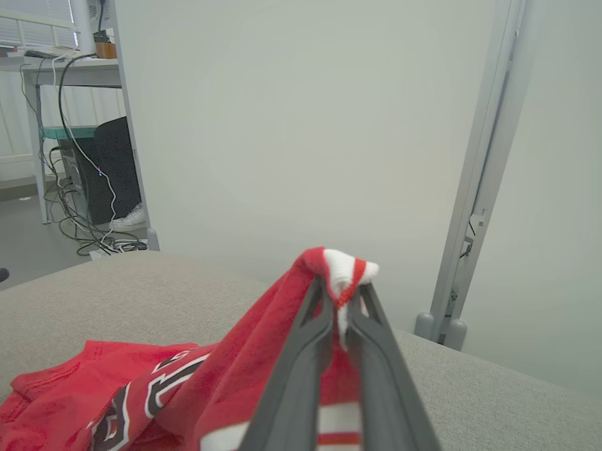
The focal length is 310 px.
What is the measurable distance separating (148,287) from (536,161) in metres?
0.69

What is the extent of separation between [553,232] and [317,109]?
1.743ft

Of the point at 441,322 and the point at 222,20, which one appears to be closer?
the point at 441,322

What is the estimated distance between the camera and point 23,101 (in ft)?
8.00

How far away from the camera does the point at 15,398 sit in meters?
0.30

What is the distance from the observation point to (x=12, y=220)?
2.06m

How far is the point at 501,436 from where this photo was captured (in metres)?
0.26

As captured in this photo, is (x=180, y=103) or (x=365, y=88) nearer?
(x=365, y=88)

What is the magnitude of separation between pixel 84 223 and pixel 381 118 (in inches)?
75.07

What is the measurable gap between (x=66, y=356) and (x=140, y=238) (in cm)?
149.8

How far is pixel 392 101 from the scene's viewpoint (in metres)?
0.61

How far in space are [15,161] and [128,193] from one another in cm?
134.0

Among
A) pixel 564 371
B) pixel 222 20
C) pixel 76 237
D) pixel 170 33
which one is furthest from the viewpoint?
pixel 76 237

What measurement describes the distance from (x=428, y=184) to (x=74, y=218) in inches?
81.76

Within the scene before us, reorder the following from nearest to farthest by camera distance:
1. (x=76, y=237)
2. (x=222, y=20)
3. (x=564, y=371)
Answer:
(x=564, y=371), (x=222, y=20), (x=76, y=237)

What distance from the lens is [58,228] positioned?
189.0 centimetres

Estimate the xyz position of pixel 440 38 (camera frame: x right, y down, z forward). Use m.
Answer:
(0.242, -0.326, 0.536)

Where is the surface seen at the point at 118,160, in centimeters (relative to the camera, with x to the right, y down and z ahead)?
(-93.6, -33.1, 173.3)

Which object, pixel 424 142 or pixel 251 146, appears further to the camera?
pixel 251 146

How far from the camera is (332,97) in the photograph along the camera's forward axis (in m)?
0.68

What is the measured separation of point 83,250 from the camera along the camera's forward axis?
161.5cm

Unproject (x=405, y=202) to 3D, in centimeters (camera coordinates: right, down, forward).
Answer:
(22.1, -5.0, 64.6)

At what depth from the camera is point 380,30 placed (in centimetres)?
58.6
